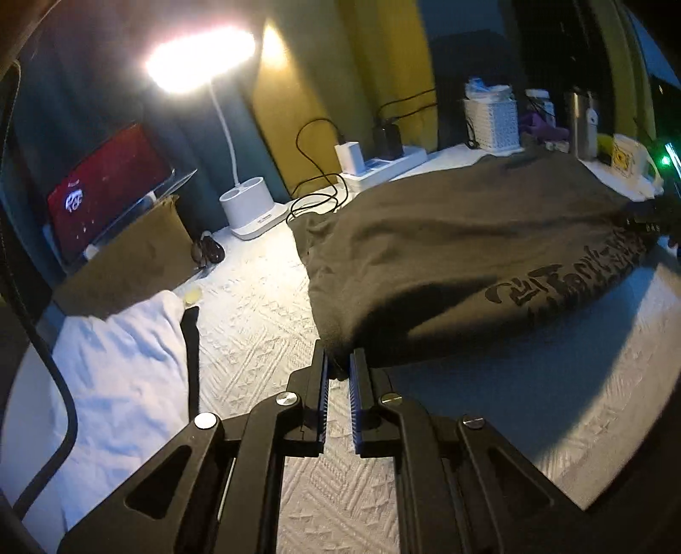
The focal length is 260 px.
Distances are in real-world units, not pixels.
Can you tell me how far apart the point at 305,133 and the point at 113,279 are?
15.88 inches

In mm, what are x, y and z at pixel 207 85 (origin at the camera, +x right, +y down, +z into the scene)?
(-202, -304, 282)

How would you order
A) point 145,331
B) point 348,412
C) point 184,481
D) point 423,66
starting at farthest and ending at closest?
point 423,66, point 145,331, point 348,412, point 184,481

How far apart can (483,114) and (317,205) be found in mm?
392

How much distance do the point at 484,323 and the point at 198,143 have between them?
47.5 centimetres

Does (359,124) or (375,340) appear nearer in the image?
(375,340)

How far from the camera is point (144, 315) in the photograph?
10.31 inches

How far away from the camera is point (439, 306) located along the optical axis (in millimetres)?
162

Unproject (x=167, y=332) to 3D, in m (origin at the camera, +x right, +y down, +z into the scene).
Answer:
(-0.191, 0.056, 0.245)

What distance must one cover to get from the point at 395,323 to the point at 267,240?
293 millimetres

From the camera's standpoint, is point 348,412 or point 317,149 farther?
point 317,149

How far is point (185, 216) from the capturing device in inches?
16.99

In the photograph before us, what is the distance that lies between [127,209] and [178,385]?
28.0 cm

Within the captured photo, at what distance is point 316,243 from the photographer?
0.31 metres

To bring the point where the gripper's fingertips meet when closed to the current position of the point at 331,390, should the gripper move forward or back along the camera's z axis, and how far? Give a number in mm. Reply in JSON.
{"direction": "forward", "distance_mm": 58}

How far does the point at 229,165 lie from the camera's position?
15.95 inches

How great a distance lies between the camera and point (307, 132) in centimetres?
40.6

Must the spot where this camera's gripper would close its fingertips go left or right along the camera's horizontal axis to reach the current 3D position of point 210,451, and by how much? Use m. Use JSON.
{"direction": "left", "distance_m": 0.034}

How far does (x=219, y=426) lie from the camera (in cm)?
6.3

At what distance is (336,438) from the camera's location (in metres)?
0.16

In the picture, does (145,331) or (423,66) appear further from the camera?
(423,66)

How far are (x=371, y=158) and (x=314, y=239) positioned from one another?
272mm

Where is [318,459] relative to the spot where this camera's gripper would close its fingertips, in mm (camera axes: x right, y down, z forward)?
(-13, 87, 20)

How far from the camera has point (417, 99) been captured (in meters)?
0.41

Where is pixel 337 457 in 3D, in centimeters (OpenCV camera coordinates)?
(0.0, 11.9, 14.8)

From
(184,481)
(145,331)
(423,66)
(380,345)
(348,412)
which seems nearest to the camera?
(184,481)

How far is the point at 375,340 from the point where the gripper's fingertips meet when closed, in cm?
2.8
